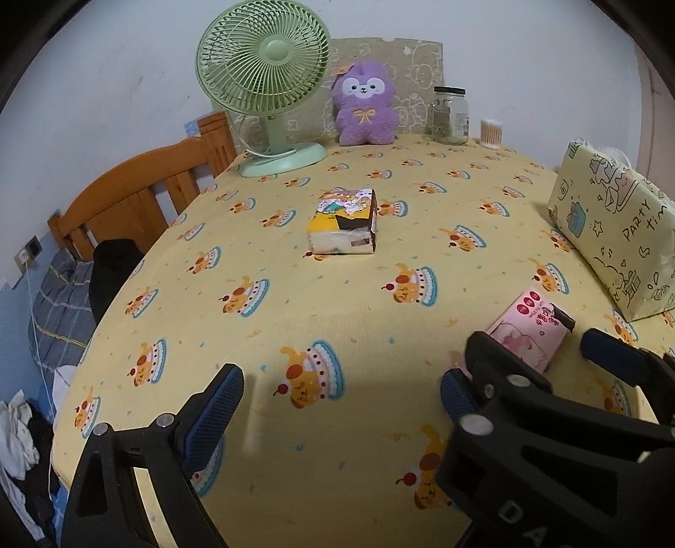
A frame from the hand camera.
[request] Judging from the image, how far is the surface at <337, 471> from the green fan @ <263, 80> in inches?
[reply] 16.7 in
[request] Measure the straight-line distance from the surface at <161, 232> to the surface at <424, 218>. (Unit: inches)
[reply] 32.1 in
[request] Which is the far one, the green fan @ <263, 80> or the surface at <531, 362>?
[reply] the green fan @ <263, 80>
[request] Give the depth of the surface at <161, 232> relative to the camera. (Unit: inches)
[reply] 27.0 in
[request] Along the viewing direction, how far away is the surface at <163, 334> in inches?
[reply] 6.3 in
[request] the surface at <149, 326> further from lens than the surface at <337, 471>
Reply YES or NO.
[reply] YES
